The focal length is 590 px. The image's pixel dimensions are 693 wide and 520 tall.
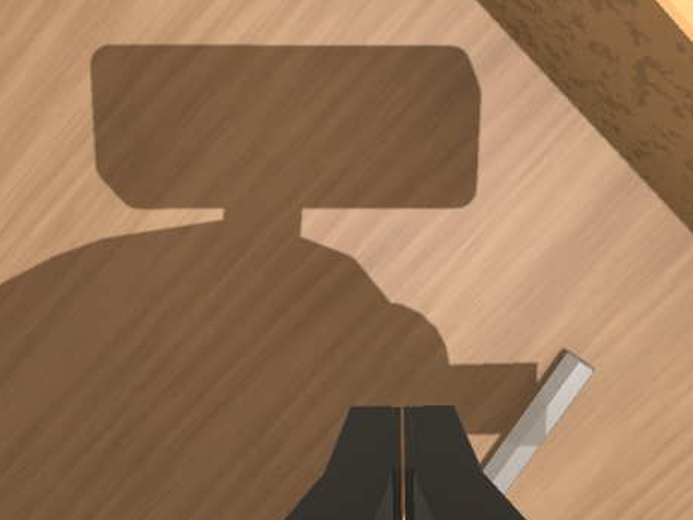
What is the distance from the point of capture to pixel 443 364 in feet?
0.448

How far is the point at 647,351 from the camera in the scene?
13.4 cm

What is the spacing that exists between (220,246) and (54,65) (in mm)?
51

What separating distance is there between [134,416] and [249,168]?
2.55 inches

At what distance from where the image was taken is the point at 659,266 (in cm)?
13.1

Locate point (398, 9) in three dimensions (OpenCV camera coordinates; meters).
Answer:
(0.011, -0.053, 0.126)

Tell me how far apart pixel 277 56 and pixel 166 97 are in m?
0.025

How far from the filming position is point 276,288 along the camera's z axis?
136mm

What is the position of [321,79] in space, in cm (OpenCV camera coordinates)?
(-0.5, -3.9, 12.9)

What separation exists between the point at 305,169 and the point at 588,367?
0.077 m

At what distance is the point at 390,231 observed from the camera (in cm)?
13.3

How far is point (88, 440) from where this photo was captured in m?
0.143

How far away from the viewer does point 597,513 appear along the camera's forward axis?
0.140 metres

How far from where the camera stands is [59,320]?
0.456 feet

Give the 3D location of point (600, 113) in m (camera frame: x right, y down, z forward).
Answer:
(0.052, -0.030, 0.119)

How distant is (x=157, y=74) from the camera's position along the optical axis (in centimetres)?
13.0
